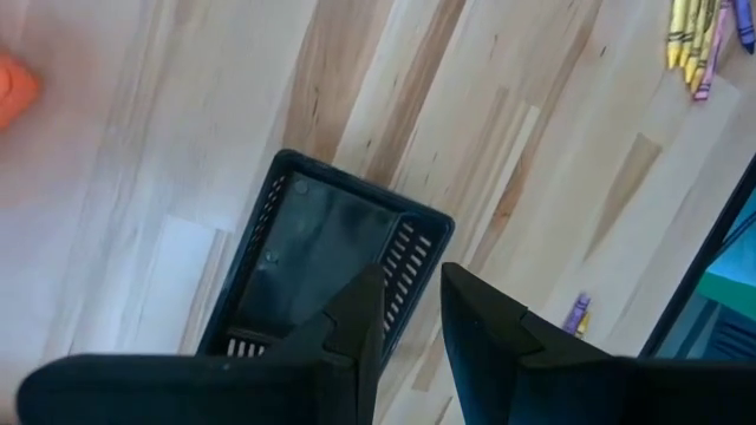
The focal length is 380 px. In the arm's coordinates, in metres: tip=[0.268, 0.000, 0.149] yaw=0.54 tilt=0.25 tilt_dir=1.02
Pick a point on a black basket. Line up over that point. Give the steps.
Black basket: pixel (332, 224)
Going straight down, the gripper lands at: (343, 191)
Gap right in the picture ≈ -0.009 m
Gap up in the picture ≈ -0.024 m
Picture right, in the arm's axes = (cos(yaw), sin(yaw)) = (cos(0.54), sin(0.54)) = (0.858, 0.514)
Picture up, in the arm's axes = (-sin(yaw), cos(yaw)) = (-0.514, 0.858)
Move = gap right × picture right + gap up × picture up = -0.009 × (0.858, 0.514) + (-0.024) × (-0.514, 0.858) = (0.005, -0.025) m
Target = tip + move = (0.268, 0.000) + (0.005, -0.025) = (0.273, -0.025) m
Length of the move = √(0.005² + (-0.025)²) = 0.025 m
Lined up to begin with (within 0.02 m)? 0.025 ≥ 0.02, so no
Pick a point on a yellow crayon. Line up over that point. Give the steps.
Yellow crayon: pixel (673, 25)
Going straight down, the gripper lands at: (343, 191)
Gap right in the picture ≈ 0.256 m
Gap up in the picture ≈ 0.117 m
Picture right, in the arm's axes = (cos(yaw), sin(yaw)) = (cos(0.54), sin(0.54)) = (0.858, 0.514)
Picture up, in the arm's axes = (-sin(yaw), cos(yaw)) = (-0.514, 0.858)
Move = gap right × picture right + gap up × picture up = 0.256 × (0.858, 0.514) + 0.117 × (-0.514, 0.858) = (0.160, 0.232) m
Target = tip + move = (0.268, 0.000) + (0.160, 0.232) = (0.428, 0.232) m
Length of the move = √(0.160² + 0.232²) = 0.282 m
Lined up to begin with (within 0.02 m)? 0.282 ≥ 0.02, so no
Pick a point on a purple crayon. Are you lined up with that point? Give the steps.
Purple crayon: pixel (579, 312)
Going straight down, the gripper lands at: (343, 191)
Gap right in the picture ≈ 0.212 m
Gap up in the picture ≈ -0.123 m
Picture right, in the arm's axes = (cos(yaw), sin(yaw)) = (cos(0.54), sin(0.54)) = (0.858, 0.514)
Picture up, in the arm's axes = (-sin(yaw), cos(yaw)) = (-0.514, 0.858)
Move = gap right × picture right + gap up × picture up = 0.212 × (0.858, 0.514) + (-0.123) × (-0.514, 0.858) = (0.245, 0.003) m
Target = tip + move = (0.268, 0.000) + (0.245, 0.003) = (0.513, 0.003) m
Length of the move = √(0.245² + 0.003²) = 0.245 m
Lined up (within 0.02 m)? 0.245 ≥ 0.02, so no
